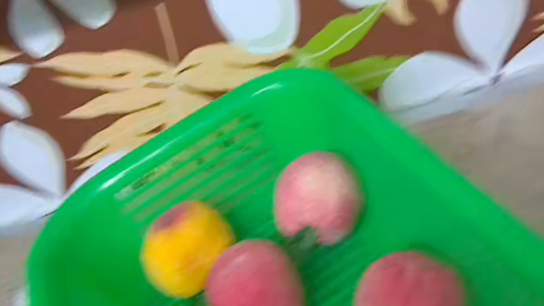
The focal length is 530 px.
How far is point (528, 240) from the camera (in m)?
0.275
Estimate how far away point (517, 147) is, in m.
0.453
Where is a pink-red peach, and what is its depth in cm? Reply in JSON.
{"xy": [316, 203], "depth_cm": 39.8}
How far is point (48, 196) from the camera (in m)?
0.622
